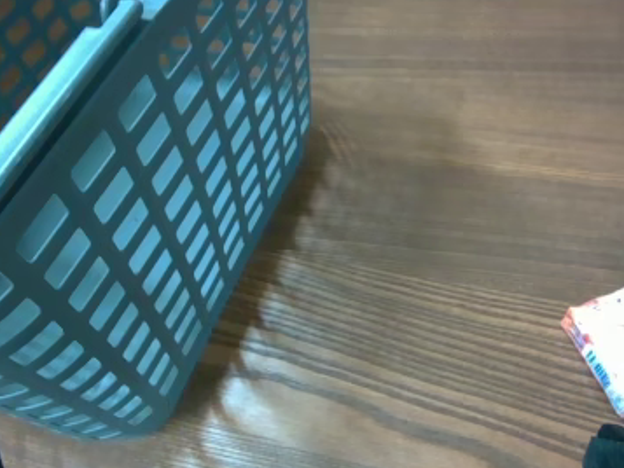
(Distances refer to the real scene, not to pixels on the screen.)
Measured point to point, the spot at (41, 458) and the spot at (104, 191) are 277 mm apart.
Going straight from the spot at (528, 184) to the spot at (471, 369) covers 181 mm.
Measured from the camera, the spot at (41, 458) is 414 mm away.
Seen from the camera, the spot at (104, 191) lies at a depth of 246 mm.
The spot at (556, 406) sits 381 mm from the camera.
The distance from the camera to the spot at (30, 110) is 188 mm.
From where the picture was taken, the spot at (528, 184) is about 494 mm away.
